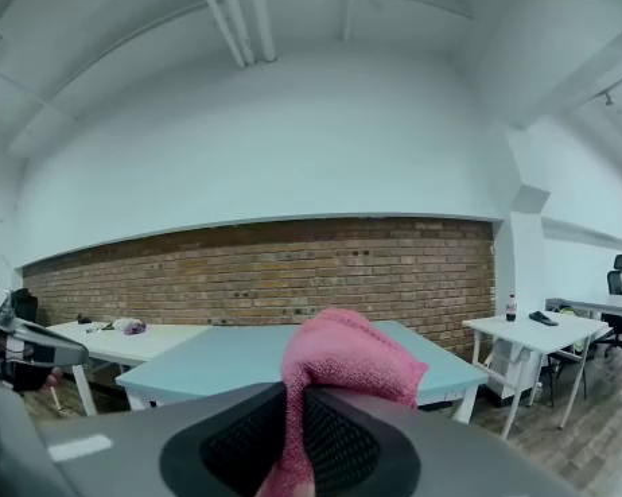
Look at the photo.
> Identify the one closer to the camera: the point at [159, 357] or the cloth at [326, 375].
The cloth at [326, 375], it seems.
> How far away does the point at [221, 190] sit from the point where this was shot in mm?
About 1190 millimetres.
> The point at [361, 375] or the point at [354, 169]: which one is nearer the camera?
The point at [361, 375] is nearer the lens.
